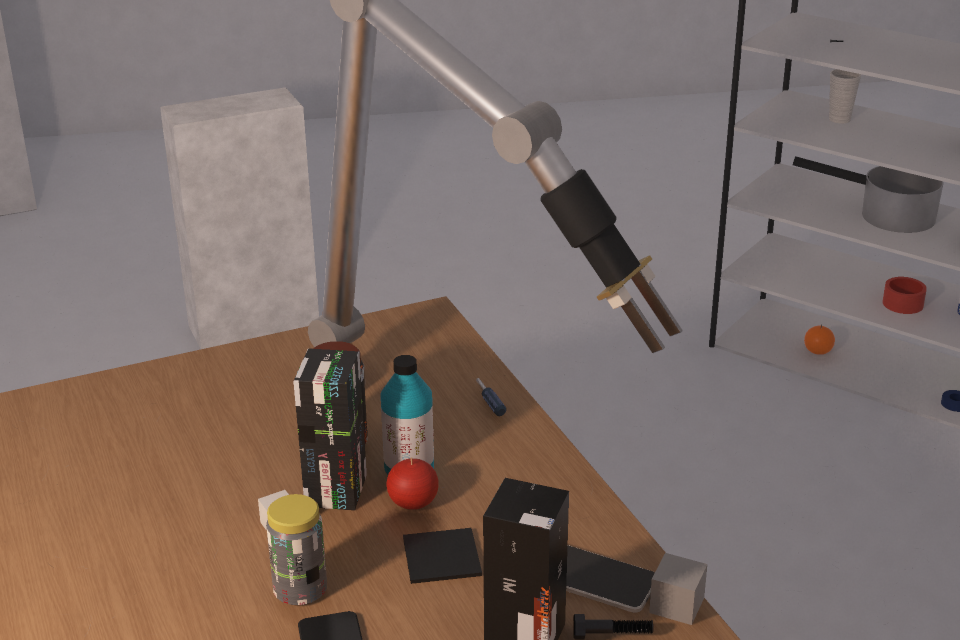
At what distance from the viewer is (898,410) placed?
323.1cm

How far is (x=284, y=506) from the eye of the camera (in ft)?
5.240

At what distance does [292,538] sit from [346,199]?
48.7 centimetres

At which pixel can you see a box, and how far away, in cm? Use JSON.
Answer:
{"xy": [331, 427], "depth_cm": 172.4}

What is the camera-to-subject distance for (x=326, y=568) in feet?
5.541

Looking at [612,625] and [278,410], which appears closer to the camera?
[612,625]

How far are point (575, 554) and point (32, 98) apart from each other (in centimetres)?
349.3

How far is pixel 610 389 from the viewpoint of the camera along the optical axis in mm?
3317

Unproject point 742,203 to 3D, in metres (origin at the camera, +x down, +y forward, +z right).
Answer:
(-0.275, 3.283, 0.620)

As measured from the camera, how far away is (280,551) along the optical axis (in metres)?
1.588

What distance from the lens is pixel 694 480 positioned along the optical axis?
300.3cm

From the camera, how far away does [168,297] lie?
12.216ft

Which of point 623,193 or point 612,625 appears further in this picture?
point 623,193

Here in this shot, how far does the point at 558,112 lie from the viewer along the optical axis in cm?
484.9

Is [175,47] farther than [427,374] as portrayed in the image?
Yes

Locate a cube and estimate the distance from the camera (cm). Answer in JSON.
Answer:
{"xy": [678, 588], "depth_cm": 158.1}

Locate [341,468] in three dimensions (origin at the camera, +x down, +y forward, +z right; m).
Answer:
(0.187, 1.754, -0.175)

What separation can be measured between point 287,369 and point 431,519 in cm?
42.6

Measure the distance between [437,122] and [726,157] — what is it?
173.9 centimetres
